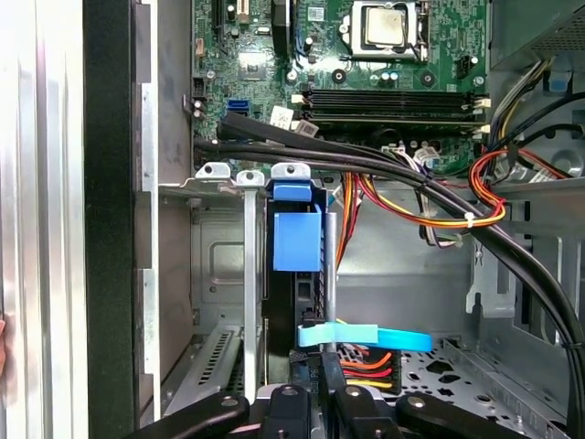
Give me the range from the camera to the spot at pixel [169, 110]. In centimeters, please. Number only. 24.2
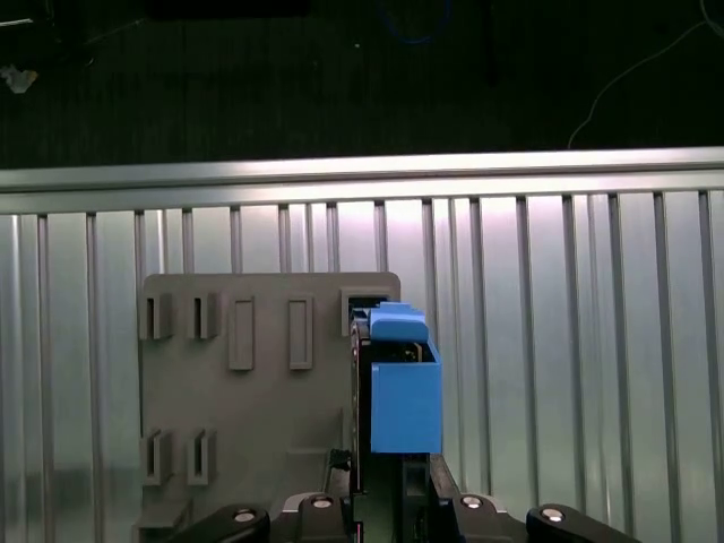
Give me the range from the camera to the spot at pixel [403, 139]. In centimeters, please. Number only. 117.4
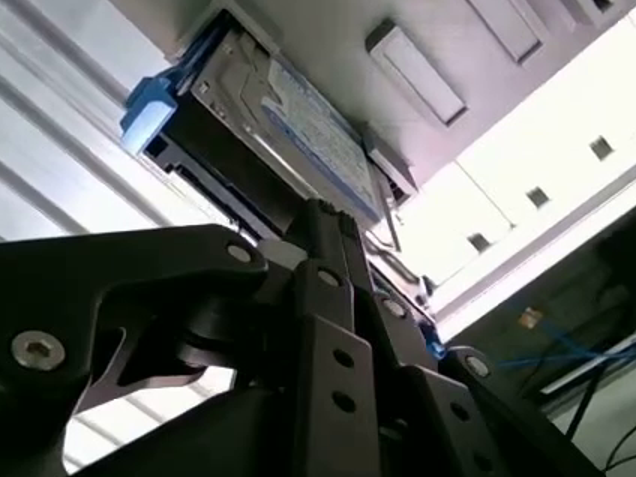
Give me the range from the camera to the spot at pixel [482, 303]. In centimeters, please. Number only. 36.7
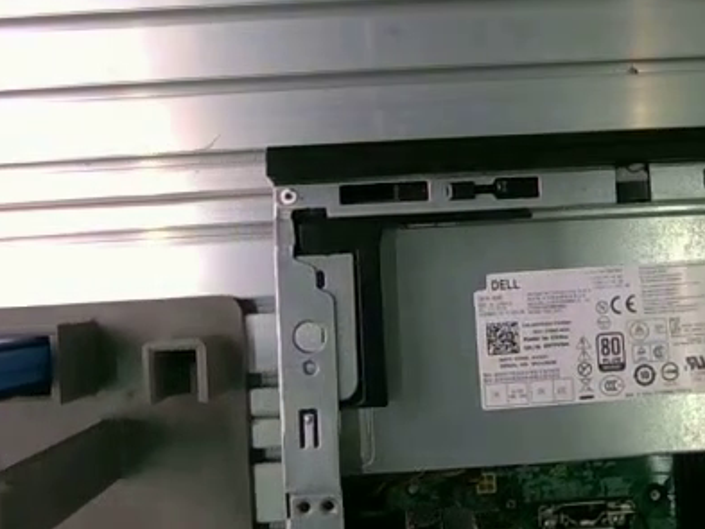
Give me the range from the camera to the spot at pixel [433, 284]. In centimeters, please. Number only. 22.1
